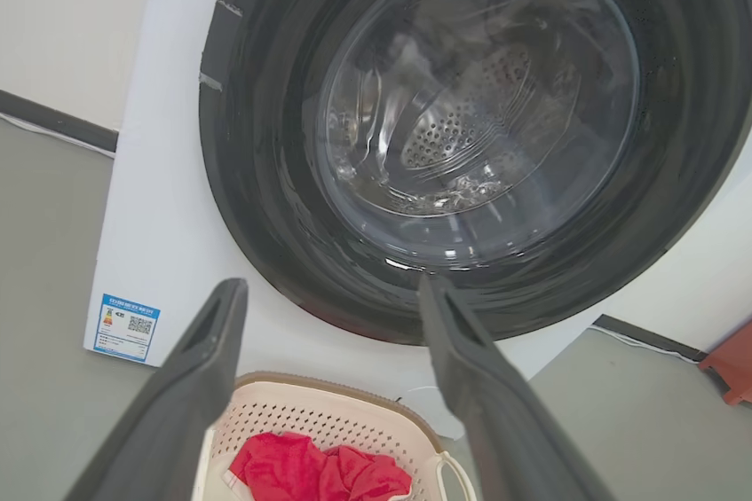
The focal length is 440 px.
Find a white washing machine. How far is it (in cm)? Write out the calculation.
Pixel: (452, 97)
Endpoints: (131, 84), (710, 200)
Span in pixels = √((710 - 131)² + (200 - 84)²) = 591 px
Actual span ≈ 60.8 cm
Depth = focal length · actual span / span in pixels = 440 · 60.8 / 591 = 45.3 cm
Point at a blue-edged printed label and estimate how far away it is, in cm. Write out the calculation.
Pixel: (129, 319)
Endpoints: (99, 322), (152, 336)
Span in pixels = √((152 - 99)² + (336 - 322)²) = 55 px
Actual span ≈ 7.7 cm
Depth = focal length · actual span / span in pixels = 440 · 7.7 / 55 = 61.6 cm
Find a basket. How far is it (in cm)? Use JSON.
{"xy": [322, 410], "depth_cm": 59.8}
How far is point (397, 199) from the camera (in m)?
0.529
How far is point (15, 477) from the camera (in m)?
0.481
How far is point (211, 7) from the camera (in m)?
0.389
